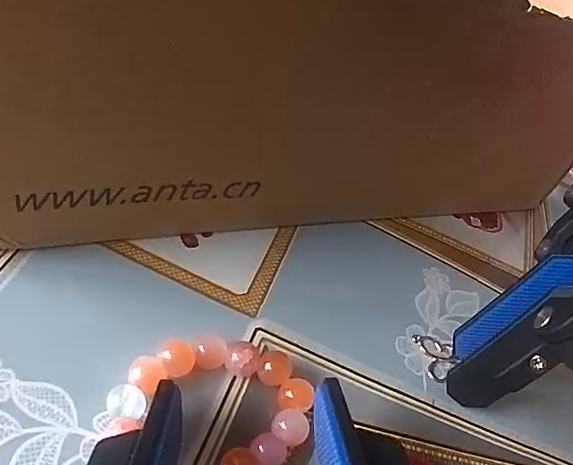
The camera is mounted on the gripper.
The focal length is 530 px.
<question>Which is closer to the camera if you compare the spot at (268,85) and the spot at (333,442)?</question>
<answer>The spot at (333,442).</answer>
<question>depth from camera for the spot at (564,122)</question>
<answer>22.4 centimetres.</answer>
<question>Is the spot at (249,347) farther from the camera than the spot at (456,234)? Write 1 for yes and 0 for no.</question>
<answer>0</answer>
